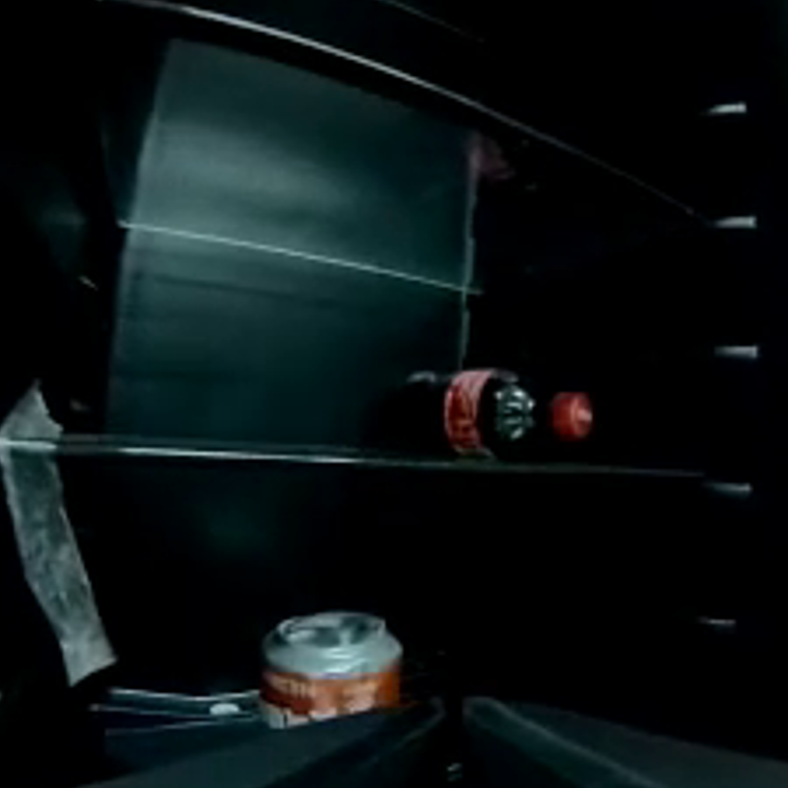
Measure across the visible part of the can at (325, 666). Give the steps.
Actual size ≈ 6.1 cm
Edge pixels: (262, 674), (401, 657)
Size in pixels = √((401 - 262)² + (674 - 657)²) = 140 px
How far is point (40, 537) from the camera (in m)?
0.13
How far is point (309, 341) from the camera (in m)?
0.39
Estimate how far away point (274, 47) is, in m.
0.15
